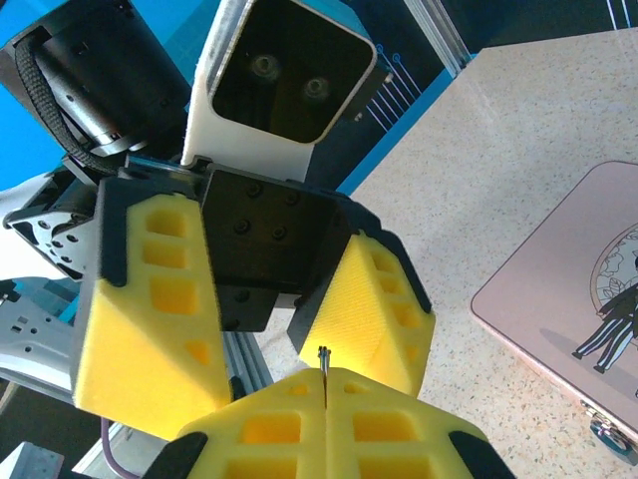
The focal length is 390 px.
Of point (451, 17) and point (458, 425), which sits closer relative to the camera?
point (458, 425)

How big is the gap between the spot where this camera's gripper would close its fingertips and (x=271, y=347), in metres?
0.56

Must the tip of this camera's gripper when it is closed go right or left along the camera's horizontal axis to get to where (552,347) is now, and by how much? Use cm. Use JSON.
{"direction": "right", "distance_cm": 16.0}

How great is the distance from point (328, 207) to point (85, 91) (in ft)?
0.39

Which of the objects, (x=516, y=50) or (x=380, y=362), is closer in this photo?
(x=380, y=362)

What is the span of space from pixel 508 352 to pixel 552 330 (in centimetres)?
10.9

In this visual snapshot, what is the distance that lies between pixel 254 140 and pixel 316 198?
3.3cm

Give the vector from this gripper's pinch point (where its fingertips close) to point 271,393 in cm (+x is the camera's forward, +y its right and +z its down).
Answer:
(-1.6, -1.1, -0.5)

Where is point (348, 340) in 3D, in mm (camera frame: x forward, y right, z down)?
(137, 10, 34)

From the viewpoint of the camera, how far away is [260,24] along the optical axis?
0.11 meters

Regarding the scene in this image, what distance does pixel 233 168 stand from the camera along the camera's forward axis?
151mm

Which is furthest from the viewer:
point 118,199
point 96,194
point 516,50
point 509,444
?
point 516,50

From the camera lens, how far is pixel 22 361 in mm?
381

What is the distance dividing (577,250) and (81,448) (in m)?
1.07

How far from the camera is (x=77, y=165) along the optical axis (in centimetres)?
20.5

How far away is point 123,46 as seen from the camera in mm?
170

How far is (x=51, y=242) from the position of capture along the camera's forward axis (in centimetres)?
23.0

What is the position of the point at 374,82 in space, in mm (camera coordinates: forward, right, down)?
(133, 18, -55)

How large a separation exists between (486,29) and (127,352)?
84.5cm

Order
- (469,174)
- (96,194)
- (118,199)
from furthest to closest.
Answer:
(469,174) > (96,194) > (118,199)

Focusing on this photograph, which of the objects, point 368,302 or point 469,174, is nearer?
point 368,302

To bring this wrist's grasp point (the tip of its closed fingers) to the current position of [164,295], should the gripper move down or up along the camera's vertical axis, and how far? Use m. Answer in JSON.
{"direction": "up", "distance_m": 0.022}

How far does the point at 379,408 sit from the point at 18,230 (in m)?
0.25

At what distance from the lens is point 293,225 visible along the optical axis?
0.518 feet

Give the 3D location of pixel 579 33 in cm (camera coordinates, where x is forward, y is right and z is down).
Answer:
(59.0, 39.6, -32.1)

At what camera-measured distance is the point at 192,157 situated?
0.472ft

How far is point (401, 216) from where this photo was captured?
618mm
